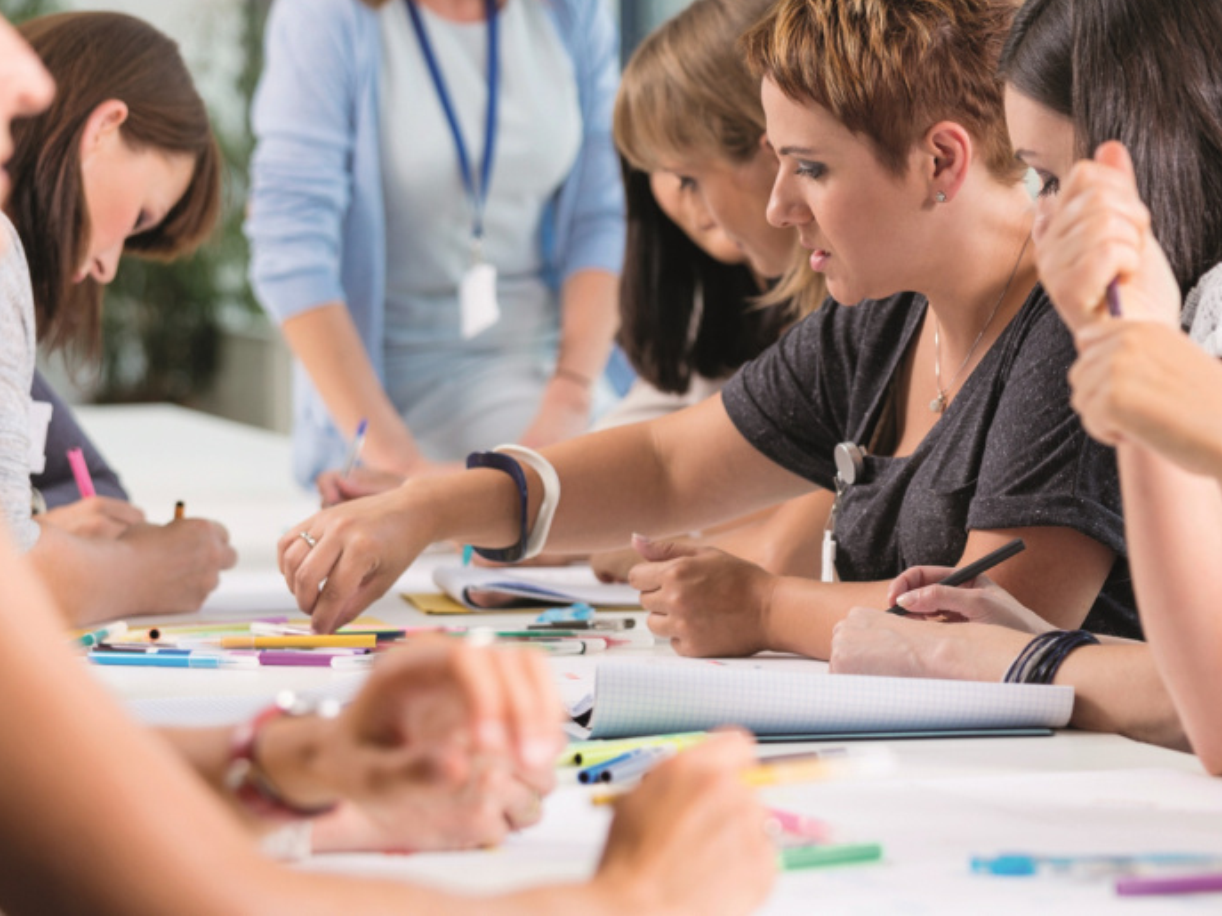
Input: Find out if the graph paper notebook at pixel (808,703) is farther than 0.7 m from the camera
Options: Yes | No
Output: Yes
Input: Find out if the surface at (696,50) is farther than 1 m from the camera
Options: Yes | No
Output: Yes
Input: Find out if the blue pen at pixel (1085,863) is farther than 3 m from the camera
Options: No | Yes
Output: No
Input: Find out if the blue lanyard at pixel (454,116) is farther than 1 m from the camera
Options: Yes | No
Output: Yes
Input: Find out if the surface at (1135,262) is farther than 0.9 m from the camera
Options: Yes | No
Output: Yes
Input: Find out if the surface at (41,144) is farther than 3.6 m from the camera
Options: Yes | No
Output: No
